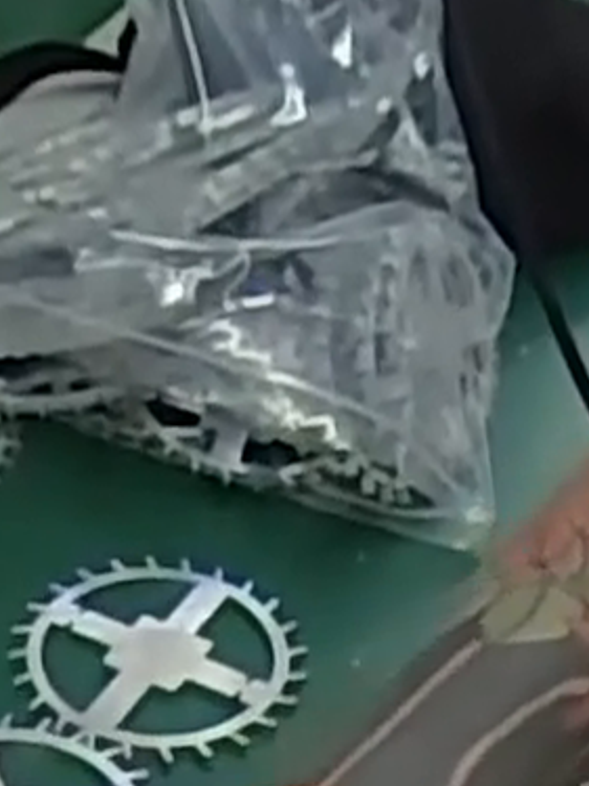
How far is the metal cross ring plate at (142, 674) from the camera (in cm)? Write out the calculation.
Edges: (14, 658), (304, 658)
Physical size ≈ 8.7 cm
Size in the image = 304 - 14 = 290 px
Focal length ≈ 1620 px
Depth = focal length × physical size / size in the image = 1620 × 8.7 / 290 = 48.6 cm
